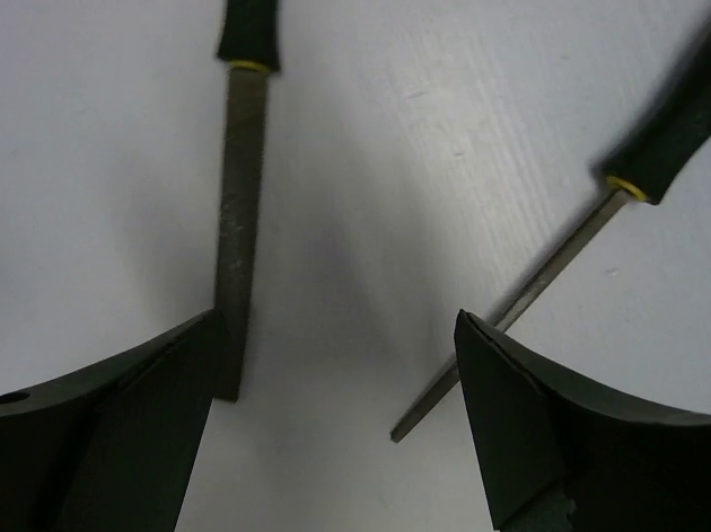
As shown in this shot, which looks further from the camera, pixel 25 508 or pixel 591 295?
pixel 591 295

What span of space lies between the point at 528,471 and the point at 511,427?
0.43 inches

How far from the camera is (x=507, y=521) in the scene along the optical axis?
0.099 metres

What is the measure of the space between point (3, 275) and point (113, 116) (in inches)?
3.91

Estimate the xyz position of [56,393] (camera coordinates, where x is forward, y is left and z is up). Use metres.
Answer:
(0.077, 0.053, -0.023)

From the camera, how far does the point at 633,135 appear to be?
0.576ft

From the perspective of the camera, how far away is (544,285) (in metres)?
0.190

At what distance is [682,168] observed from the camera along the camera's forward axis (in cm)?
16.4

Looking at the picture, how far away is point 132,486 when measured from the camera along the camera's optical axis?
89 millimetres

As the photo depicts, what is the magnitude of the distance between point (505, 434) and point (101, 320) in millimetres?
198

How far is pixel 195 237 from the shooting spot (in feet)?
0.665

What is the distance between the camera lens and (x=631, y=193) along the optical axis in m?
0.171

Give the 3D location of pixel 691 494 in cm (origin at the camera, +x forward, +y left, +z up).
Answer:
(5.0, -3.9, -2.6)

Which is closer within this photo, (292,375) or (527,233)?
(527,233)

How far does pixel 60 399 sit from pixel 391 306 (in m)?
0.144

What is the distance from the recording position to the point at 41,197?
0.674 feet

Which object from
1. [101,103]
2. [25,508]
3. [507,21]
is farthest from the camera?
[101,103]

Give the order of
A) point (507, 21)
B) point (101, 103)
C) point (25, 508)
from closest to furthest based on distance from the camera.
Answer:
point (25, 508), point (507, 21), point (101, 103)

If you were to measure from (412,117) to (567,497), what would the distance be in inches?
5.90

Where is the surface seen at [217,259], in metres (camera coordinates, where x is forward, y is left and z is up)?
(0.199, 0.062, 0.003)

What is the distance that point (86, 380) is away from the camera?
0.086m

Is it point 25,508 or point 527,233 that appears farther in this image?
point 527,233

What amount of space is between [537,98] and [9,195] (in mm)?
240
